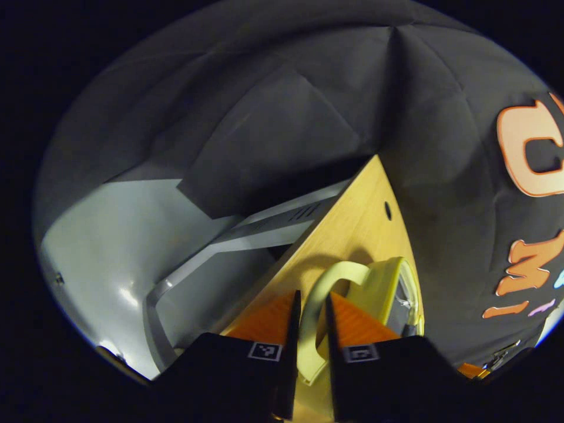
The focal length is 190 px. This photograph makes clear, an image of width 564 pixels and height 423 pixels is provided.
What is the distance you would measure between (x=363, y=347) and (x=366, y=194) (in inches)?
12.86

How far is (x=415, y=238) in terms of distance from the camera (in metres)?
0.528

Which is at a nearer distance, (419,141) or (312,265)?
(312,265)

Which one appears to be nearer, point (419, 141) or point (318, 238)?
point (318, 238)

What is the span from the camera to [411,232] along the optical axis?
0.537 metres

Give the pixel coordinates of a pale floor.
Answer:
(104, 235)

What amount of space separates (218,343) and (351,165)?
0.651 m

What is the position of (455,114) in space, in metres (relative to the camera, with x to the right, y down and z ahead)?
(0.394, -0.276, 0.243)

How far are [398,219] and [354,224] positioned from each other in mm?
347

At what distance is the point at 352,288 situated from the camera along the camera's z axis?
0.186 m

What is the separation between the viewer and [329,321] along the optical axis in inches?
3.70

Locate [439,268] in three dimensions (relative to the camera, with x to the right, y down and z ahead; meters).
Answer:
(0.548, 0.236, 0.465)

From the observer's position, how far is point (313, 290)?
134 millimetres

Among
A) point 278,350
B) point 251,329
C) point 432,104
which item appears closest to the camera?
point 278,350

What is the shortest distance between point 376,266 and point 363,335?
140 millimetres

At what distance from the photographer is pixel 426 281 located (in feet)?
1.648

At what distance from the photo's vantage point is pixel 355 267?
170 millimetres

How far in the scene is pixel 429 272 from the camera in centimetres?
49.3
